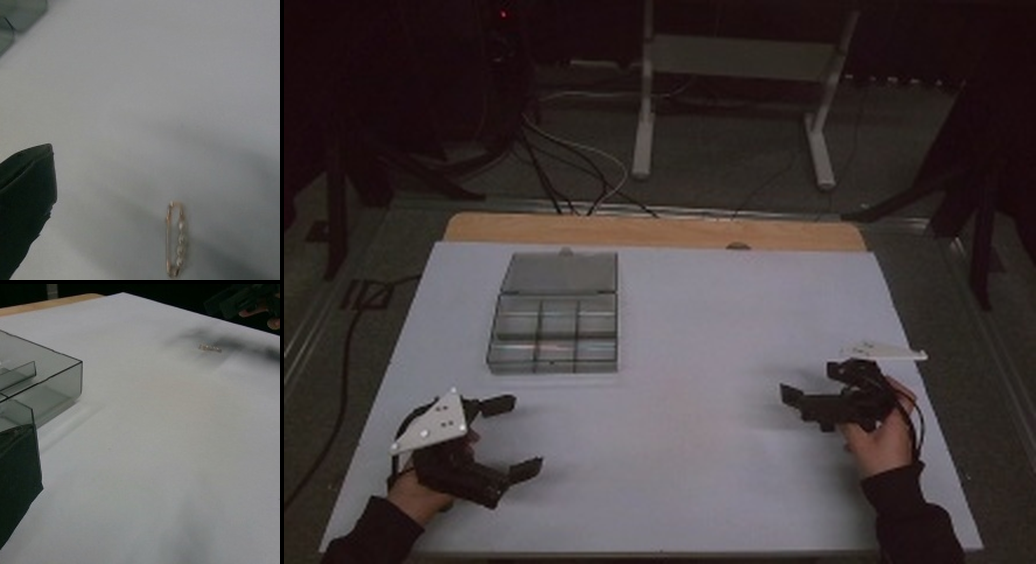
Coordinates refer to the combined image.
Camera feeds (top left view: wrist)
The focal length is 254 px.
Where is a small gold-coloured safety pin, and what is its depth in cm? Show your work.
Position in the image: (174, 239)
Edge pixels: (166, 240), (188, 240)
Size in pixels = 188 - 166 = 22 px
Actual size ~ 1.2 cm
Depth = focal length * actual size / size in pixels = 254 * 1.2 / 22 = 13.9 cm
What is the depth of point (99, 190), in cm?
16.0
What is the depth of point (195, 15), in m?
0.231
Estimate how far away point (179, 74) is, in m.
0.197
